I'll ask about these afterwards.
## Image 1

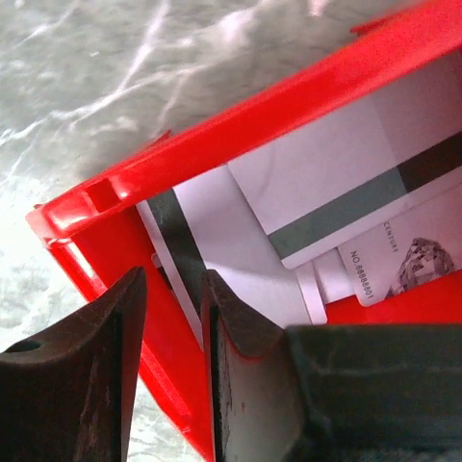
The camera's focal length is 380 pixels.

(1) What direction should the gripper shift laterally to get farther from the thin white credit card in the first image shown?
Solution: Left
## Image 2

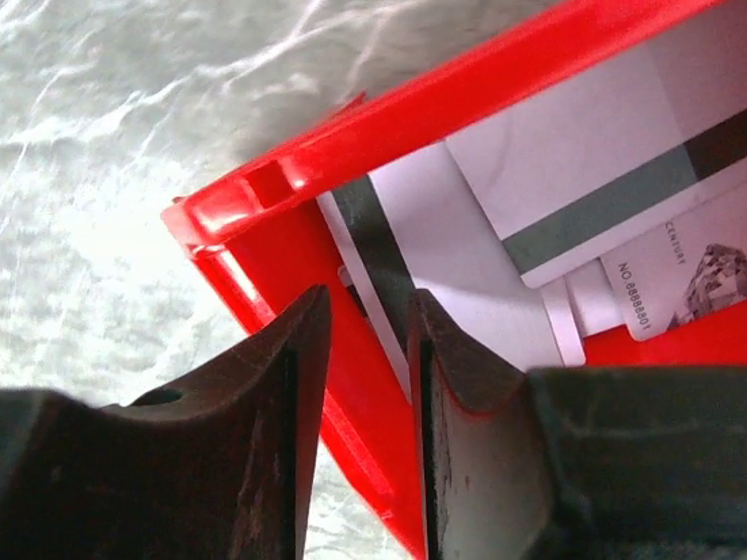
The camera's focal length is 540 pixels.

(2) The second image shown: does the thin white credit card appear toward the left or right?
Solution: Right
